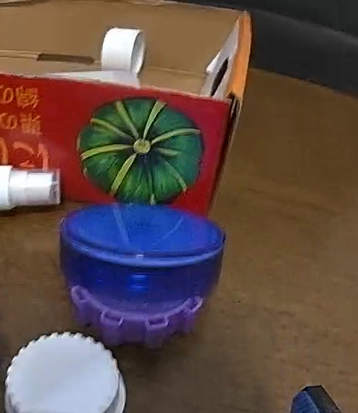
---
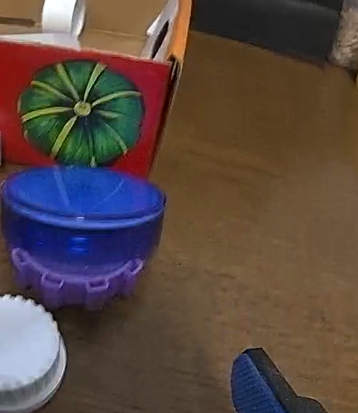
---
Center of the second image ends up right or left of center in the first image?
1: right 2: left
1
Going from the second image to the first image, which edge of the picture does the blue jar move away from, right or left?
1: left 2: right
1
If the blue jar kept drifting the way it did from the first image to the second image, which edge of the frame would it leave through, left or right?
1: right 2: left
2
